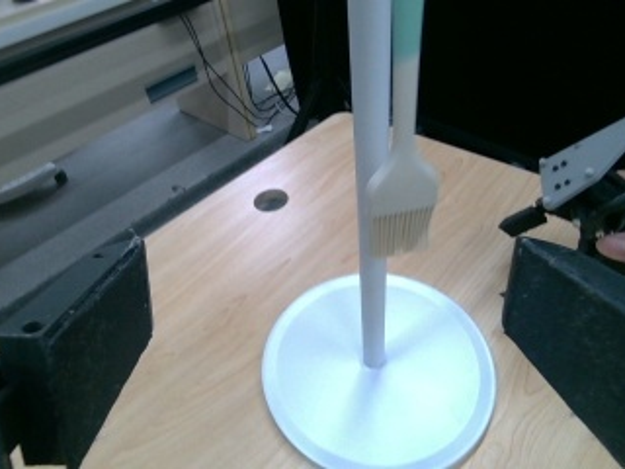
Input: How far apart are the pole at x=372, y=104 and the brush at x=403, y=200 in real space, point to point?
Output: 5.9 centimetres.
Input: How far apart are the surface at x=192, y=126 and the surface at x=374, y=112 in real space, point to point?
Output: 199.9 centimetres.
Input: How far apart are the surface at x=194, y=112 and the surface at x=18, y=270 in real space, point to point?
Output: 110.0 centimetres.
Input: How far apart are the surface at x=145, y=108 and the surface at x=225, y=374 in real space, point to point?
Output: 132.6 centimetres.
